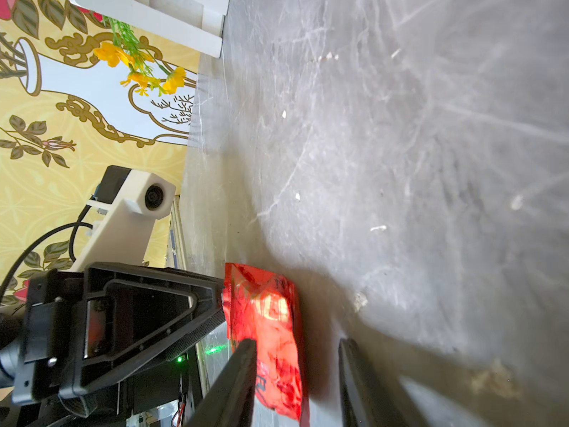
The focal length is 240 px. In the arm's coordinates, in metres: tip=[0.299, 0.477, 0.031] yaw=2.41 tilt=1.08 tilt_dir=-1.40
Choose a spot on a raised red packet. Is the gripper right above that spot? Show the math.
Raised red packet: pixel (262, 307)
Where the gripper would land: (337, 339)
Error right in the image ≈ -0.027 m
Error up in the image ≈ 0.011 m
Image right, in the arm's axes = (cos(yaw), sin(yaw)) = (cos(2.41), sin(2.41)) = (-0.744, 0.668)
Image up, in the arm's axes = (-sin(yaw), cos(yaw)) = (-0.668, -0.744)
Move = error right × image right + error up × image up = -0.027 × (-0.744, 0.668) + 0.011 × (-0.668, -0.744) = (0.013, -0.026) m
New position = tip + move = (0.299, 0.477) + (0.013, -0.026) = (0.312, 0.451) m
Length of the move = √(0.013² + (-0.026)²) = 0.029 m
Lined up (within 0.02 m)? 0.029 ≥ 0.02, so no
